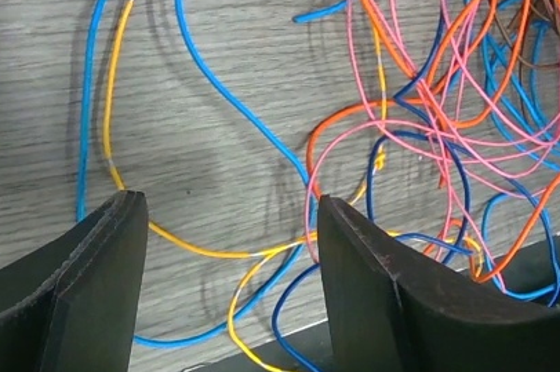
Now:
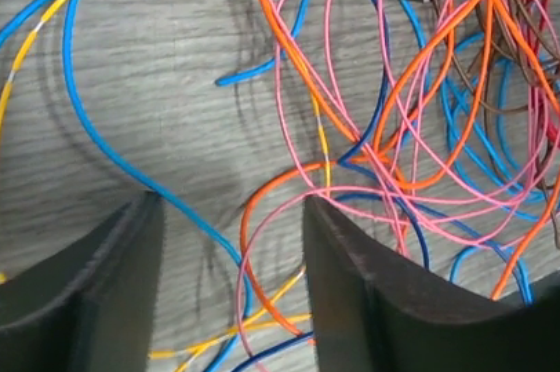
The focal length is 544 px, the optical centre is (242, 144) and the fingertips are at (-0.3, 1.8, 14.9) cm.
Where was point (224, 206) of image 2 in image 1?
[294, 131]
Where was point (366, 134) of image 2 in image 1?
[418, 76]
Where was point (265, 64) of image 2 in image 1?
[333, 6]
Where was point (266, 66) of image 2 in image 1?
[334, 9]
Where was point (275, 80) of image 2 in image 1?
[343, 22]
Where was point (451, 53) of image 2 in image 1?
[493, 10]
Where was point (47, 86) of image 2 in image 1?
[157, 9]
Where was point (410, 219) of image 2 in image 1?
[453, 158]
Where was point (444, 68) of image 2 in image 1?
[486, 25]
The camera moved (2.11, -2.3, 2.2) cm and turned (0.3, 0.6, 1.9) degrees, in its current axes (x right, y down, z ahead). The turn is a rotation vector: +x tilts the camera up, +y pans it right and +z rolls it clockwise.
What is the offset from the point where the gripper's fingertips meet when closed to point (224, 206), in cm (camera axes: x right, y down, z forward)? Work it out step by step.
Same point in image 1: (294, 131)
Lens distortion: small
With the camera's turn undone = (294, 131) rotated by (-0.3, -0.6, -1.9) degrees = (288, 132)
Disparity in y = 132 - 206 = -74 px
Pixels from centre = 132 - 144 = -12 px
Depth = (focal length * move down - pixels from centre * move ahead) / disparity = (544 * (-2.3) - (-12) * 2.2) / (-74) = (-1251.2 - (-26.4)) / (-74) = -1224.8 / (-74) = 16.6 cm
Right of the camera = (x - centre x) * depth / focal length = (224 - 242) * 16.6 / 544 = -0.5 cm
Down from the camera = (y - centre y) * depth / focal length = (206 - 144) * 16.6 / 544 = 1.9 cm
From the fingertips = (right, down, depth) - fingertips = (-0.5, 1.9, 16.6) - (-0.3, 1.8, 14.9) = (-0.2, 0.1, 1.7) cm
Between the fingers? maybe
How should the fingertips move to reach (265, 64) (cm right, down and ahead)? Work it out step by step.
Same point in image 1: (333, 6)
Lens distortion: small
With the camera's turn undone = (333, 6) rotated by (-0.3, -0.6, -1.9) degrees = (322, 6)
Disparity in y = 6 - 64 = -58 px
Pixels from centre = 6 - 144 = -138 px
Depth = (focal length * move down - pixels from centre * move ahead) / disparity = (544 * (-2.3) - (-138) * 2.2) / (-58) = (-1251.2 - (-303.6)) / (-58) = -947.6 / (-58) = 16.3 cm
Right of the camera = (x - centre x) * depth / focal length = (265 - 242) * 16.3 / 544 = 0.7 cm
Down from the camera = (y - centre y) * depth / focal length = (64 - 144) * 16.3 / 544 = -2.4 cm
From the fingertips = (right, down, depth) - fingertips = (0.7, -2.4, 16.3) - (-0.3, 1.8, 14.9) = (1.0, -4.2, 1.4) cm
Between the fingers? no
